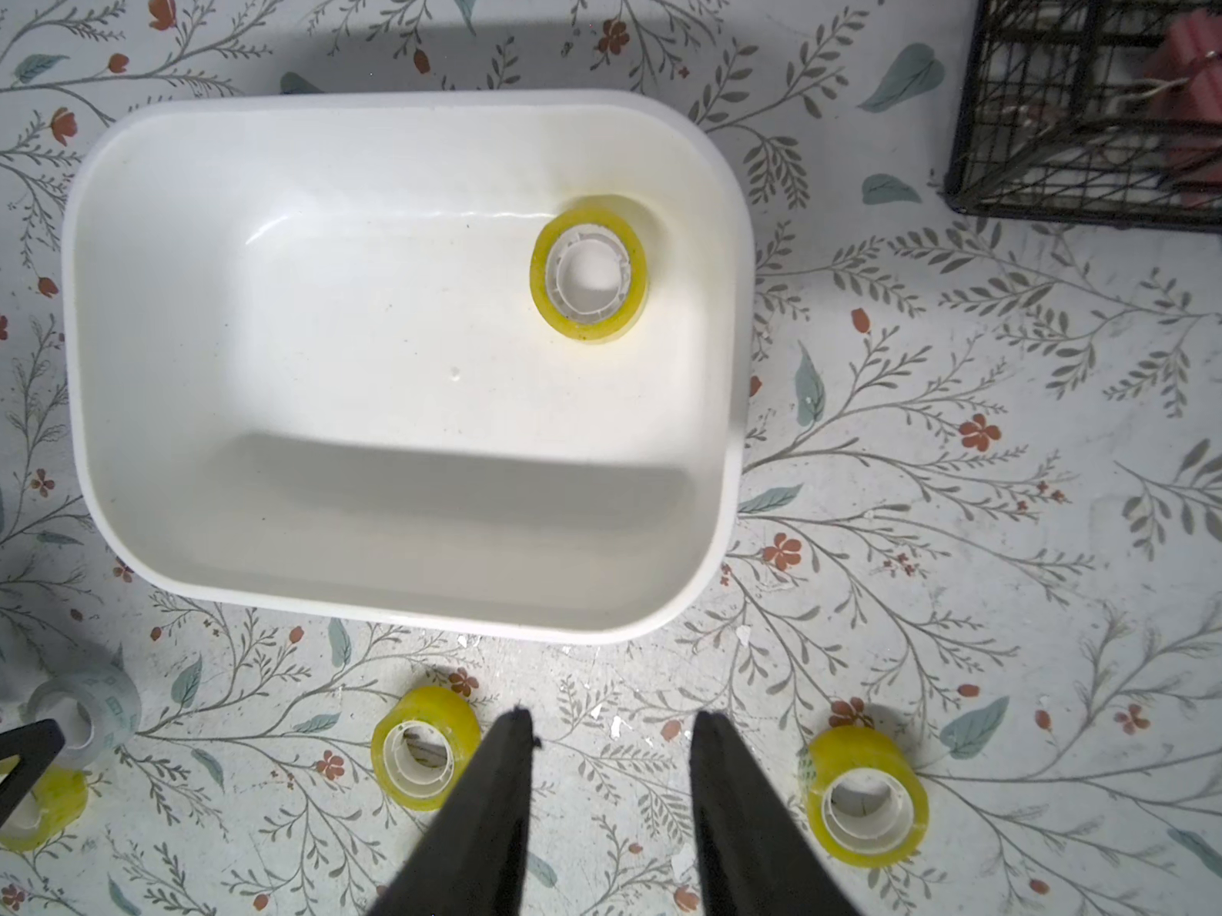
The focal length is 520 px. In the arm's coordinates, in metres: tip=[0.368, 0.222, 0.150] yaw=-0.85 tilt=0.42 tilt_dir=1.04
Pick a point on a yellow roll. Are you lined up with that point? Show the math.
Yellow roll: pixel (431, 721)
Going straight down, the gripper lands at: (657, 589)
Offset right in the picture: about -0.108 m
Offset up in the picture: about -0.079 m
Picture right, in the arm's axes = (cos(yaw), sin(yaw)) = (cos(-0.85), sin(-0.85)) = (0.660, -0.751)
Picture up, in the arm's axes = (-sin(yaw), cos(yaw)) = (0.751, 0.660)
Move = offset right * picture right + offset up * picture up = -0.108 * (0.660, -0.751) + (-0.079) * (0.751, 0.660) = (-0.131, 0.029) m
Target = tip + move = (0.368, 0.222) + (-0.131, 0.029) = (0.237, 0.251) m
Distance to move = sqrt((-0.131)^2 + 0.029^2) = 0.134 m
Lined up (within 0.02 m)? 0.134 >= 0.02, so no
